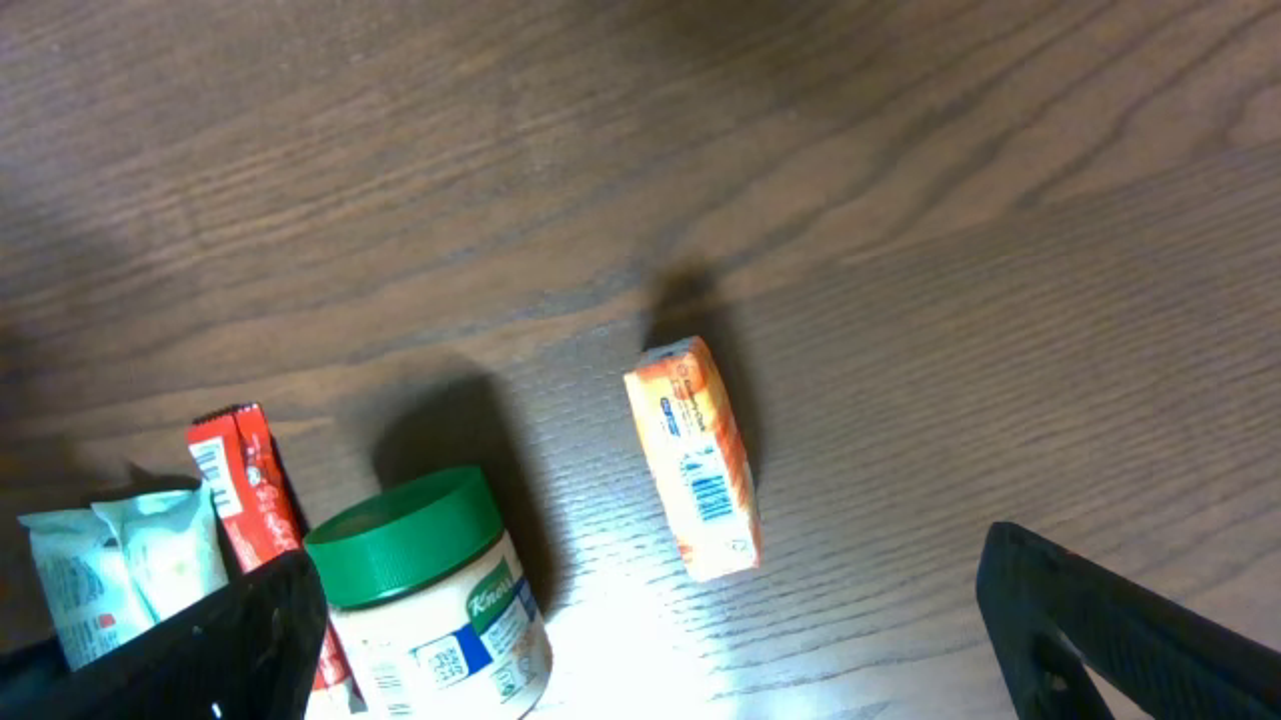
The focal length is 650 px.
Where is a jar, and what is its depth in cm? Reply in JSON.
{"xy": [433, 609], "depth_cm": 20.9}
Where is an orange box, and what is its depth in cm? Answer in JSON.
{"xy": [687, 429], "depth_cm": 20.6}
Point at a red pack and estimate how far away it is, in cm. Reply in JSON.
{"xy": [229, 437], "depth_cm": 26.8}
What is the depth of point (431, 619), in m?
0.21
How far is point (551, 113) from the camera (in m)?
0.25
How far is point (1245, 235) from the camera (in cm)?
23.7
